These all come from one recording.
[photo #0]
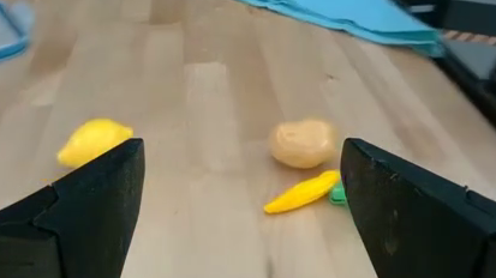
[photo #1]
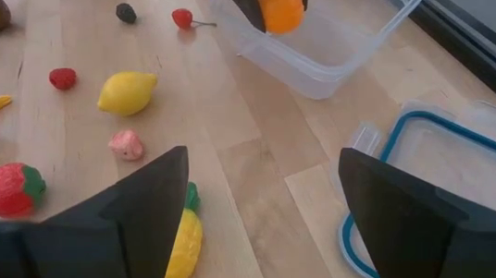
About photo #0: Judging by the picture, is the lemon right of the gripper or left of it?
left
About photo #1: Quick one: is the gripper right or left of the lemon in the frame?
right
